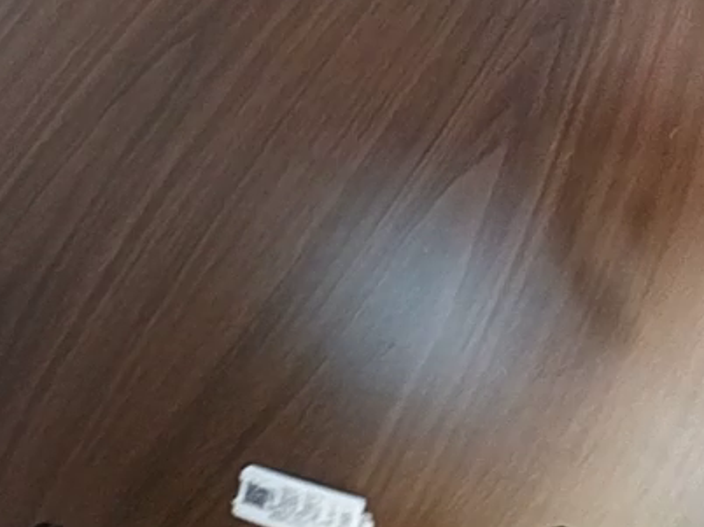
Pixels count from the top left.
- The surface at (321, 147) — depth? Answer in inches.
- 11.3 in
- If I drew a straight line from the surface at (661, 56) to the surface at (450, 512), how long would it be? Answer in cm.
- 25.2 cm
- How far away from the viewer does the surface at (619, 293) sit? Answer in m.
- 0.249 m
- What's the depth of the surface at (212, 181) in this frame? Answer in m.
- 0.290 m
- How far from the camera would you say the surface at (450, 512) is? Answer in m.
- 0.234 m
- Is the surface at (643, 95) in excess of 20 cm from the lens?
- yes
